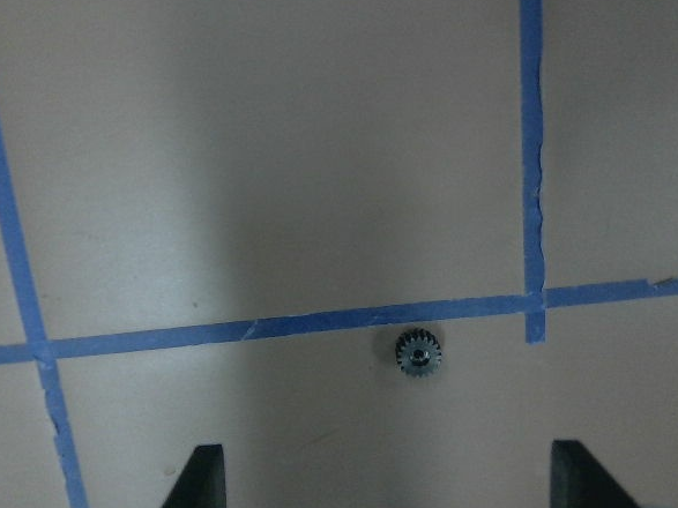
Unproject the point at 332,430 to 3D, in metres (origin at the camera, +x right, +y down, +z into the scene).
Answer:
(-0.004, 0.090, 0.273)

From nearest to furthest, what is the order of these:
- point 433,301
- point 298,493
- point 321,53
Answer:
point 321,53
point 433,301
point 298,493

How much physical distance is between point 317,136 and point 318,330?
0.093 meters

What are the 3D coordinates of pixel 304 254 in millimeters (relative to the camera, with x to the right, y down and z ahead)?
(-16, 0, 254)

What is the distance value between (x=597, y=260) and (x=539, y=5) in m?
0.119

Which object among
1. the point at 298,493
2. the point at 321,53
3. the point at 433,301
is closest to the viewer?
the point at 321,53

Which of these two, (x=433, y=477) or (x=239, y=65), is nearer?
(x=239, y=65)

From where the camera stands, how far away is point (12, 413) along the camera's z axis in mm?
271

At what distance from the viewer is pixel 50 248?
0.834 ft

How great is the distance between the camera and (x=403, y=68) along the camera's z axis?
0.238m

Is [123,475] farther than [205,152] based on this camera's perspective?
Yes

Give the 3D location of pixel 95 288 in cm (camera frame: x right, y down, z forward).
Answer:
(-11.7, 1.6, 25.8)

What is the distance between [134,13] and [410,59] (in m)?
0.121

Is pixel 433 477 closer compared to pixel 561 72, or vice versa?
pixel 561 72

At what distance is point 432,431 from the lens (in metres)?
0.273

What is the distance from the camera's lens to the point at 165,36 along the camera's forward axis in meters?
0.235

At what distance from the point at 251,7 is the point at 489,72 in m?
0.108

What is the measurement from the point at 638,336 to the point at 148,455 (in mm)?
255

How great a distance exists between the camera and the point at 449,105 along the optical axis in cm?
24.1

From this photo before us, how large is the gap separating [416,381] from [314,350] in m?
0.053

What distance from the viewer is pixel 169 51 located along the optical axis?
0.237m

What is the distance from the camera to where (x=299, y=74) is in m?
0.238

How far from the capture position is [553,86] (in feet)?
0.785
